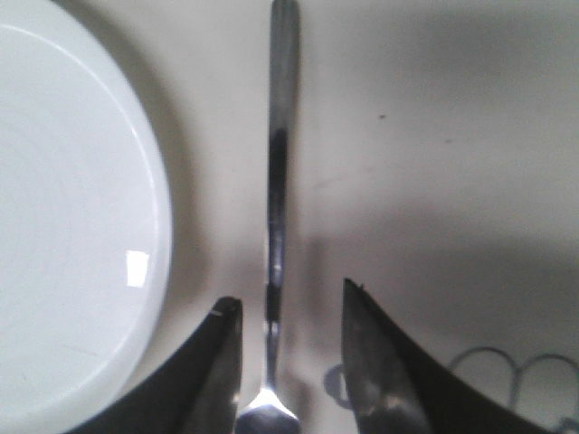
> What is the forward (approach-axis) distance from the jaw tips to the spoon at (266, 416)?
2.2 centimetres.
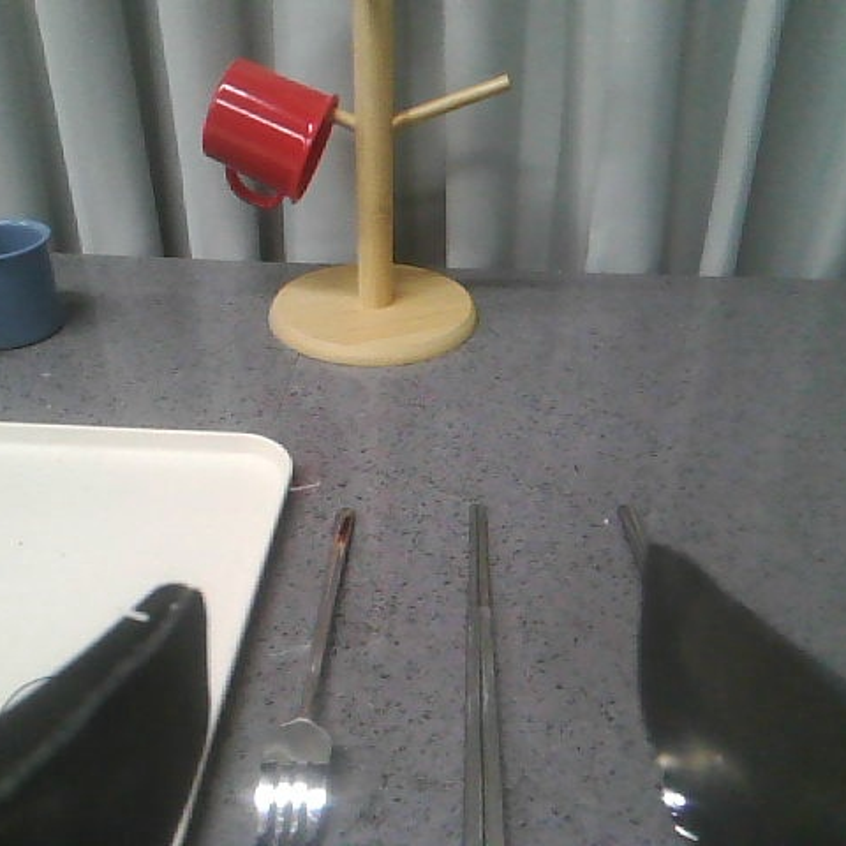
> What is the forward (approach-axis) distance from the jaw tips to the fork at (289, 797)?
13.9 centimetres.
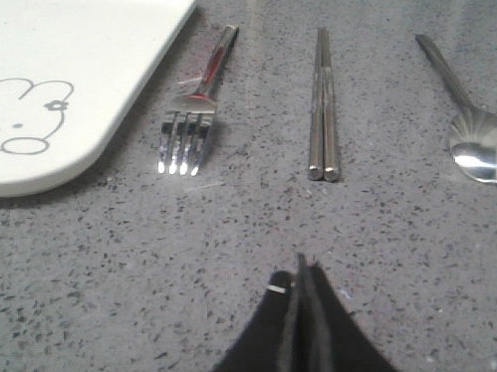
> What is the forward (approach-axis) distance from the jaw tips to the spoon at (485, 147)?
14.3 centimetres.
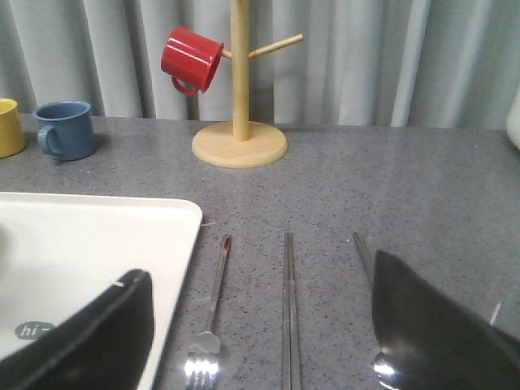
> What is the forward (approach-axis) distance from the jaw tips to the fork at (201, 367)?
13.8 centimetres.
